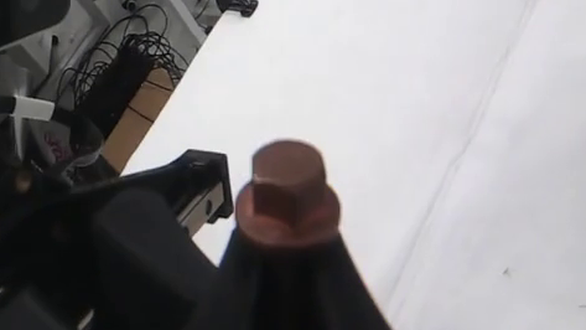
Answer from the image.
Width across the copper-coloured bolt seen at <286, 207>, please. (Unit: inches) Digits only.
0.7
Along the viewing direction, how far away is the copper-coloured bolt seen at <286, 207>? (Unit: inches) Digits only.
4.5
